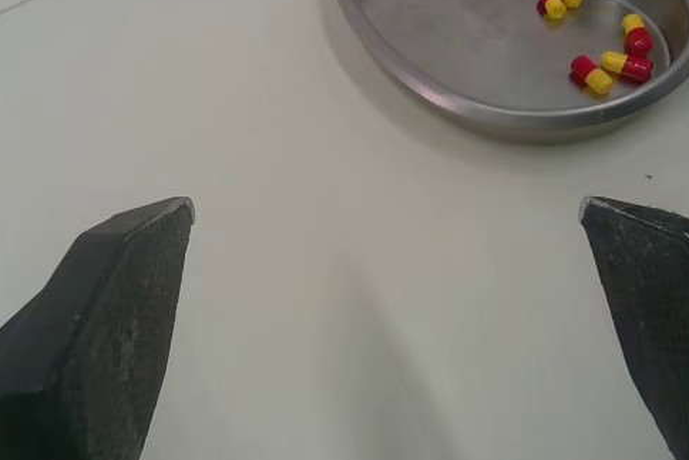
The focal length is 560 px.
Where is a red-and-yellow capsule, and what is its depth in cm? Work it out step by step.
Location: (628, 66)
Edge pixels: (602, 56), (650, 72)
Span in pixels = √((650 − 602)² + (72 − 56)²) = 51 px
Physical span ≈ 1.8 cm
Distance = focal length × physical span ÷ span in pixels = 560 × 1.8 ÷ 51 = 19.8 cm
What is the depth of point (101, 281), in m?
0.065
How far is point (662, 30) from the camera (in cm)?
22.0
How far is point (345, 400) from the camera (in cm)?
17.1
